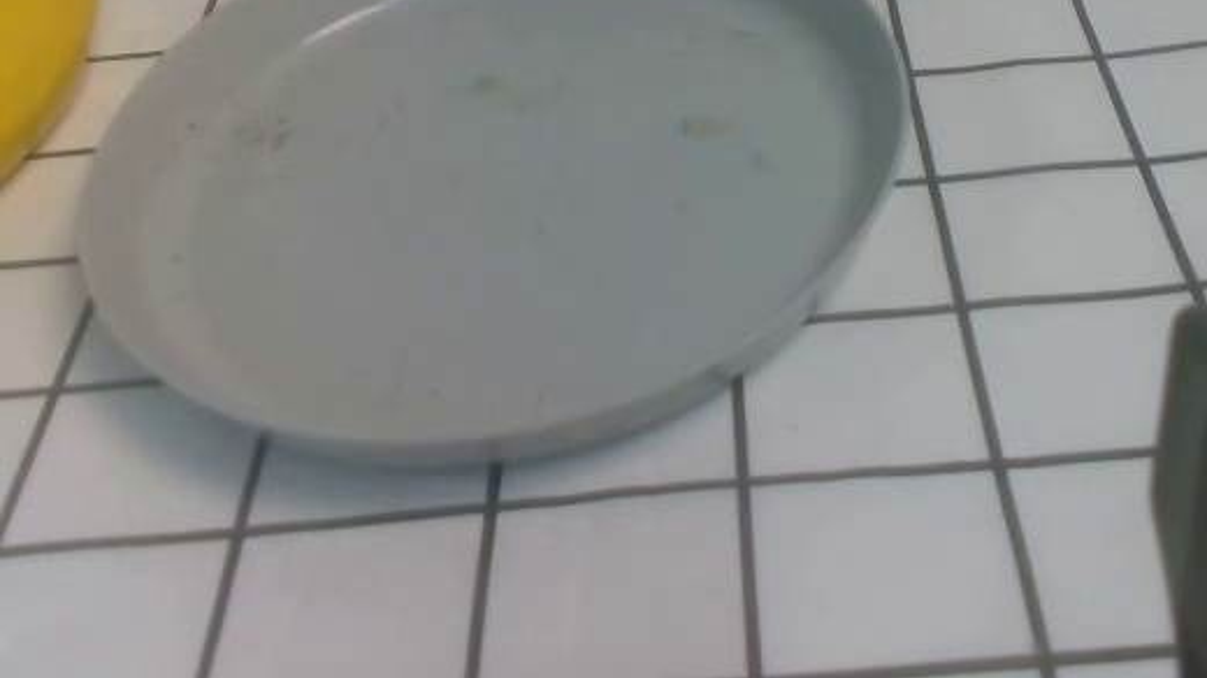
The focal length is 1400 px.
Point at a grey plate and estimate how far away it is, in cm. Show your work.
Position in the image: (500, 170)
Opposite edges: (79, 246), (905, 119)
Apparent span = √((905 − 79)² + (246 − 119)²) = 836 px
Physical span ≈ 18.4 cm
Depth = focal length × physical span / apparent span = 1400 × 18.4 / 836 = 30.8 cm
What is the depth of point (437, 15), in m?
0.385
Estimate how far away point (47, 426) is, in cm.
29.5
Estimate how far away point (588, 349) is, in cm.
29.3
